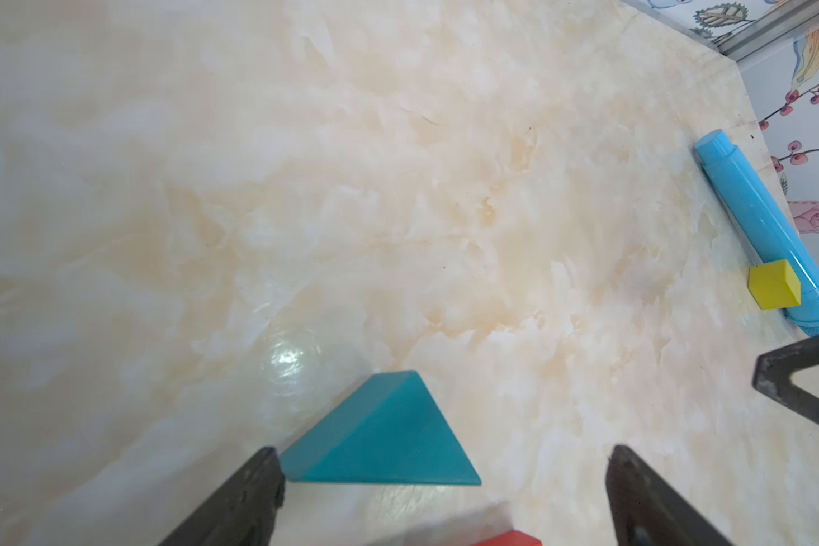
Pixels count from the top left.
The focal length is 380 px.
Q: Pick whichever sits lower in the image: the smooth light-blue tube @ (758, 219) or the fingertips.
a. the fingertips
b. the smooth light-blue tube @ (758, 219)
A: a
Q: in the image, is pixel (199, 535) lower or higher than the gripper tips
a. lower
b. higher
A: a
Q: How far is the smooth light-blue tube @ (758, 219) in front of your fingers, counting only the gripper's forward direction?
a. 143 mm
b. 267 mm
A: b
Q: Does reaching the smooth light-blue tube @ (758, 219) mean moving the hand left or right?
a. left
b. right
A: b
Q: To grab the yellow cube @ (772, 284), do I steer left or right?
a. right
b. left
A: a
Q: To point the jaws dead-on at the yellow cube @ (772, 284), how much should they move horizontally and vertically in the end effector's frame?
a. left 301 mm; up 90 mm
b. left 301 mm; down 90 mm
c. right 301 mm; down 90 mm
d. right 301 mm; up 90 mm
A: c
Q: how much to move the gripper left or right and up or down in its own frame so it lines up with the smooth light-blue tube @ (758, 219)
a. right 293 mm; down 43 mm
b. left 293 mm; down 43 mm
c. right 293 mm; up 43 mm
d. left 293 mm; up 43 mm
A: a
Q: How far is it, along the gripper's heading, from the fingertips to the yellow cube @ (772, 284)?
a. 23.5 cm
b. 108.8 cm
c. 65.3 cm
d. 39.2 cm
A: a
